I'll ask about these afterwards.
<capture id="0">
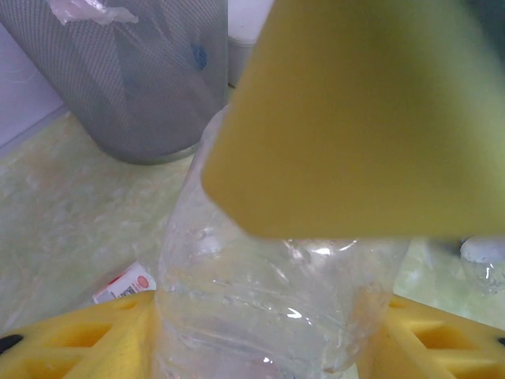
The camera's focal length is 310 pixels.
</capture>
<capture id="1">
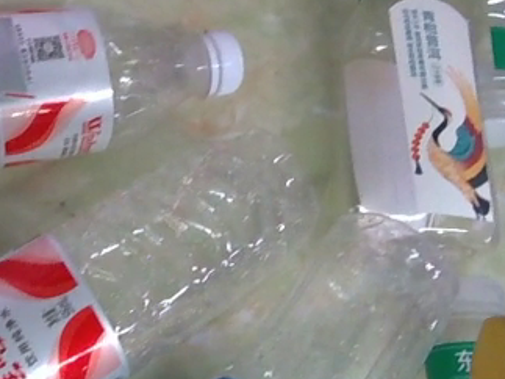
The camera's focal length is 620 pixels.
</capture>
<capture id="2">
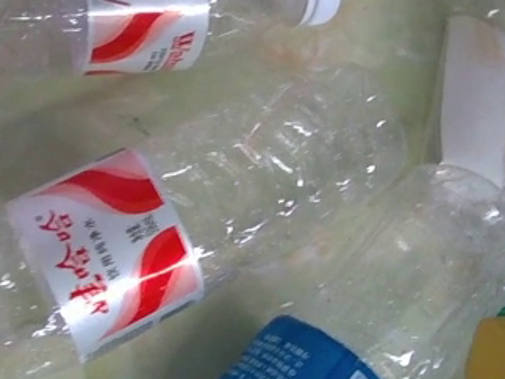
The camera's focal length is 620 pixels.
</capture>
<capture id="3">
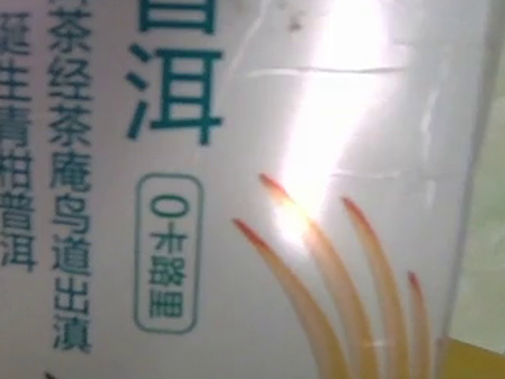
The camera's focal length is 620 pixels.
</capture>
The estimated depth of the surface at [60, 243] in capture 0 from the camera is 0.366 m.
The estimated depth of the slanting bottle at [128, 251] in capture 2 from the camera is 0.201 m.
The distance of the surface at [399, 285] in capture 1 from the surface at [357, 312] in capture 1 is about 0.024 m.
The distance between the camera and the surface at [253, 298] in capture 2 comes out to 0.282 m.
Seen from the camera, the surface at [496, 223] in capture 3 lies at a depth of 0.137 m.
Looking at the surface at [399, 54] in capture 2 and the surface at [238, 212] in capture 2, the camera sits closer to the surface at [238, 212] in capture 2.
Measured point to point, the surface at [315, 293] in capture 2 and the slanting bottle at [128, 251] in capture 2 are 0.107 m apart.
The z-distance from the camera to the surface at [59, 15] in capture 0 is 0.199 m.
